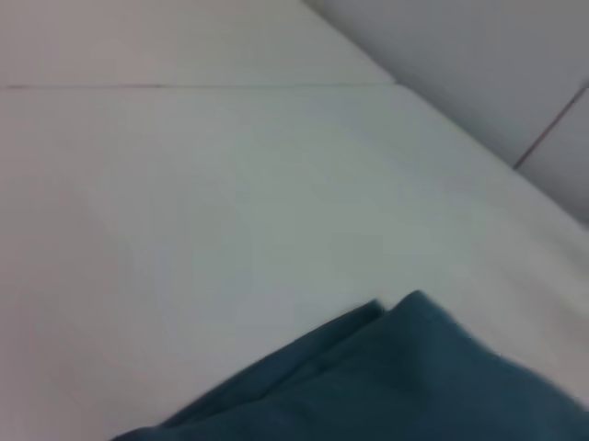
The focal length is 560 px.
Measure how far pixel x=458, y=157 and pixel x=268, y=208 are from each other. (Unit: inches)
14.5
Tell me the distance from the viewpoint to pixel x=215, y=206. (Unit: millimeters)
368
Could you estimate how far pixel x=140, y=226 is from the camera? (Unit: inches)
12.5
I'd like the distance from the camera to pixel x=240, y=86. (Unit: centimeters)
52.9
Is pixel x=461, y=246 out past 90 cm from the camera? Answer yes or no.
no
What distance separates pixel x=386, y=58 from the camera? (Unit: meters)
0.857
